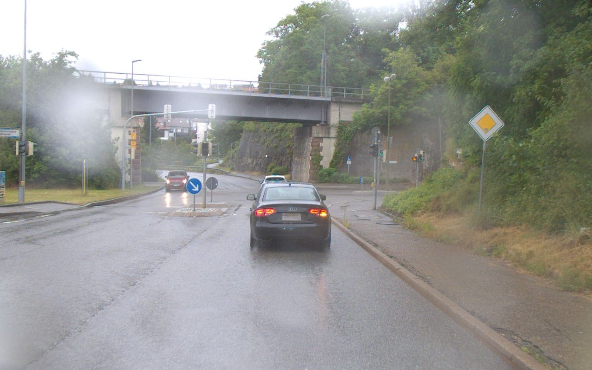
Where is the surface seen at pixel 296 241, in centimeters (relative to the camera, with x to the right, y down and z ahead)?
(1, 107, 1293)

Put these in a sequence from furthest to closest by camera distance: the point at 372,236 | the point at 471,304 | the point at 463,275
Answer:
1. the point at 372,236
2. the point at 463,275
3. the point at 471,304

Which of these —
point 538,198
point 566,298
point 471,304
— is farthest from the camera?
point 538,198

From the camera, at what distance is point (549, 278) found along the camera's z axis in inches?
388

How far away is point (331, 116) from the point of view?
6438 centimetres

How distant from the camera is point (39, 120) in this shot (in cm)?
4827

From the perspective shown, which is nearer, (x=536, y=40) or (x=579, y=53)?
(x=579, y=53)

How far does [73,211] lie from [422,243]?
17.4 meters

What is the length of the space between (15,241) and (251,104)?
49.3 m

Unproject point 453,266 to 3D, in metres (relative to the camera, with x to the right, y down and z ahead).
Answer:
(2.66, 1.31, 10.85)

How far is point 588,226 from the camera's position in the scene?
1070cm

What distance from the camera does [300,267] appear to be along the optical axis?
11.1m

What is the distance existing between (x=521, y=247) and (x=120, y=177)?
46.2 meters

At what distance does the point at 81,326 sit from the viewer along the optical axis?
258 inches

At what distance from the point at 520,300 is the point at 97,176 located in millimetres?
45099

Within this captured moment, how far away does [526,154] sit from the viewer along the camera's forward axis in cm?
1362

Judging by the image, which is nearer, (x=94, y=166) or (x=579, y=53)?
(x=579, y=53)

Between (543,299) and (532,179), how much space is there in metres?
5.45

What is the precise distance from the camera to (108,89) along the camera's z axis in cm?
5904

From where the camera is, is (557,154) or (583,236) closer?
(583,236)

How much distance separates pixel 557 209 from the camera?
38.8ft

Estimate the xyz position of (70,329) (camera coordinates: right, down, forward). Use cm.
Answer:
(-226, 138, 645)

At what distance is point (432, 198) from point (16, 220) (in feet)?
46.6
